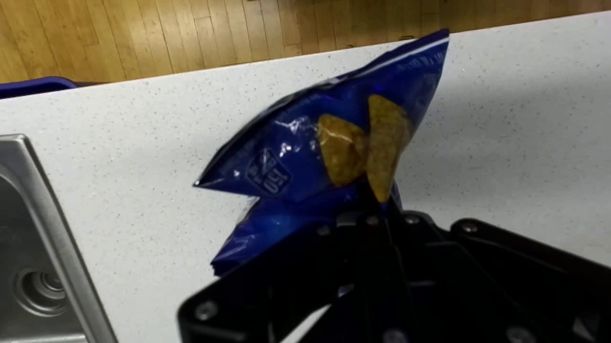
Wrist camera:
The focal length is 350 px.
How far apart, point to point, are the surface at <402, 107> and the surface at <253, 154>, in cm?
About 6.5 cm.

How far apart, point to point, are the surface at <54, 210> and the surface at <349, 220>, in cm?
About 49.1 cm.

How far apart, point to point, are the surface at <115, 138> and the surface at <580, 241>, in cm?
About 61.1 cm.

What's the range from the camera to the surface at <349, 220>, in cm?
Roughly 12.8 cm.

